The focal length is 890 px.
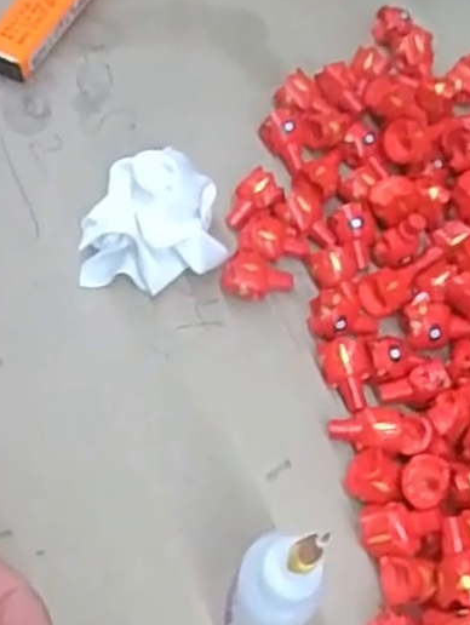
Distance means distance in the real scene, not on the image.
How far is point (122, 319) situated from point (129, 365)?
17 mm

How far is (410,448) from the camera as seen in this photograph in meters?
0.306

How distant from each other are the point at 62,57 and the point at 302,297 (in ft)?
0.470

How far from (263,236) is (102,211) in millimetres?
60

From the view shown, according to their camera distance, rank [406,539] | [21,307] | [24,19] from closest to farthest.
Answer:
[406,539] → [21,307] → [24,19]

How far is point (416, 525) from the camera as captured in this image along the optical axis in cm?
29.2

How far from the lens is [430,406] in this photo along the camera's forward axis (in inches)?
12.20

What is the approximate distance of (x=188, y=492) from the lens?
308 mm

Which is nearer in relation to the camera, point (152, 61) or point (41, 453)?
point (41, 453)

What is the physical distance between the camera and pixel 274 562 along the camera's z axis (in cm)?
23.9

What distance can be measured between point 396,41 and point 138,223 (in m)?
0.148

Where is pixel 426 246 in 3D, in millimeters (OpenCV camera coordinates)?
(74, -26, 343)

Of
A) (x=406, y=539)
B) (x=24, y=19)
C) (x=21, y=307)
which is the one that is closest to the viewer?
(x=406, y=539)

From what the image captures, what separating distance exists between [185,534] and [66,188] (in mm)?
136

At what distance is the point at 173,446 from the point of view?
31.3 centimetres

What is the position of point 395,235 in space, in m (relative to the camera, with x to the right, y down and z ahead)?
(0.061, -0.029, 0.335)

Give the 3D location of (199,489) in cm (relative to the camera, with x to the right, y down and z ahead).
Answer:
(-1.2, 5.9, 30.8)

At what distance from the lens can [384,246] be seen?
337 millimetres

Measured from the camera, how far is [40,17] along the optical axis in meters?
0.357

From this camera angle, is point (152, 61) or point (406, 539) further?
point (152, 61)

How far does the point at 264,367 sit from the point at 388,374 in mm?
44

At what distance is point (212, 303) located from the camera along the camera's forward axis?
333 millimetres

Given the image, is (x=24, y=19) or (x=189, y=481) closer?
(x=189, y=481)
